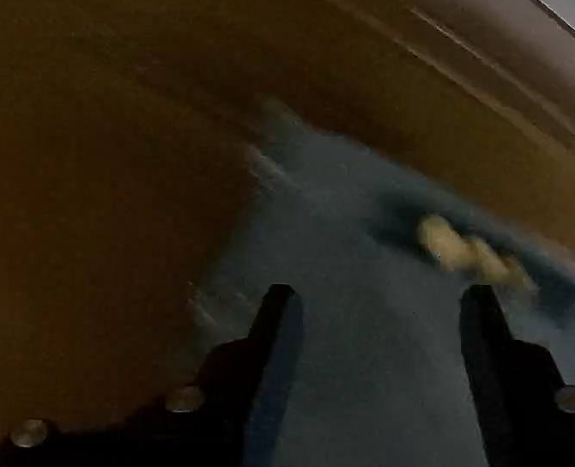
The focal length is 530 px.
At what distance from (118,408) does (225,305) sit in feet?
0.169

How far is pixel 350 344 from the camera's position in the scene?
19.4 cm

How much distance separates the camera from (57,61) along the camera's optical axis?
17.2cm

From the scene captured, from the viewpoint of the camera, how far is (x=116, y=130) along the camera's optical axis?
7.03 inches

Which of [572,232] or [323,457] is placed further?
[572,232]

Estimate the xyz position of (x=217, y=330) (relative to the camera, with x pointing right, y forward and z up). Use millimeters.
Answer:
(-24, 173, -32)

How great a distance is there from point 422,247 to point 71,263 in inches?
5.52

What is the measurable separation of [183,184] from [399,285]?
0.094 m

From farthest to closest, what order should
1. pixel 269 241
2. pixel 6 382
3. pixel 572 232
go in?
pixel 572 232 > pixel 269 241 > pixel 6 382

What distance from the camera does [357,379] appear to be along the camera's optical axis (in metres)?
0.190

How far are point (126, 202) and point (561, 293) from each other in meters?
0.223

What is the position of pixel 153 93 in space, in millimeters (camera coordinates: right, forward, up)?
(-51, 188, 50)

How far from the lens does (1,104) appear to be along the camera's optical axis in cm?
15.8

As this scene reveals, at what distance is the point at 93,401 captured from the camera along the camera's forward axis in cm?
14.6

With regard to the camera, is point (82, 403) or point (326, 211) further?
point (326, 211)

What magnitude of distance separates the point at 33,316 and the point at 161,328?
4.1 cm

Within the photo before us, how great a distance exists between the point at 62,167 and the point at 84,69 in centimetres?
3.9

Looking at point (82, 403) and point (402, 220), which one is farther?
point (402, 220)

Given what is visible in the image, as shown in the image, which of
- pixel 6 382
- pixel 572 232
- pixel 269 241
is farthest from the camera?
pixel 572 232

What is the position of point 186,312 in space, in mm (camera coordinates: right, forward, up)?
(-33, 171, -26)

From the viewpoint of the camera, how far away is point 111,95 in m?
0.180

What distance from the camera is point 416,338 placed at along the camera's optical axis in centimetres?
20.6

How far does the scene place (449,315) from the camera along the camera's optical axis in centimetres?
21.5
